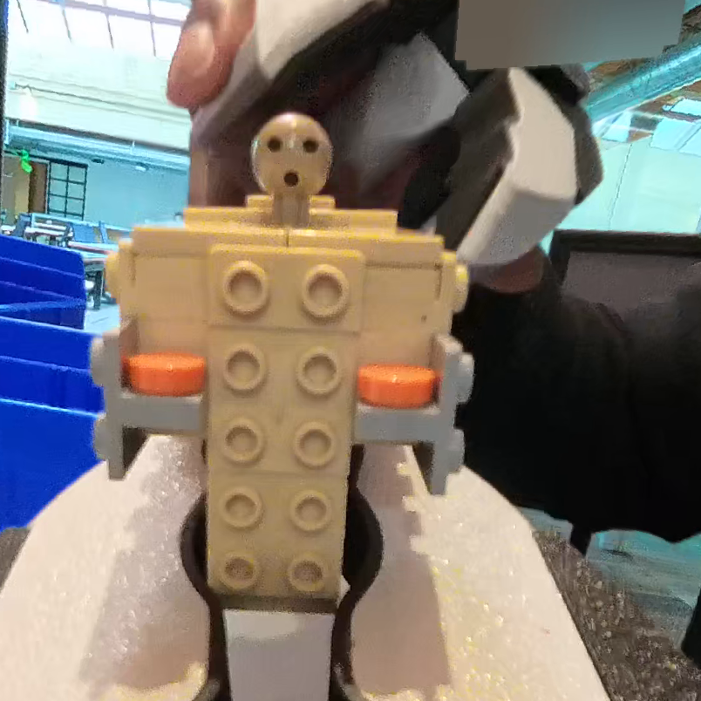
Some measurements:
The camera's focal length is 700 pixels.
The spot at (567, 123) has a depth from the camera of 20.3 centimetres.
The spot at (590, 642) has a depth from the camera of 7.6 centimetres.
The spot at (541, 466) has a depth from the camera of 38.1 centimetres.
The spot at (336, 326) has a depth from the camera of 7.5 centimetres.
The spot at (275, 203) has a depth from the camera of 9.6 centimetres.
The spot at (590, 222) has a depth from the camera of 426.1 centimetres.
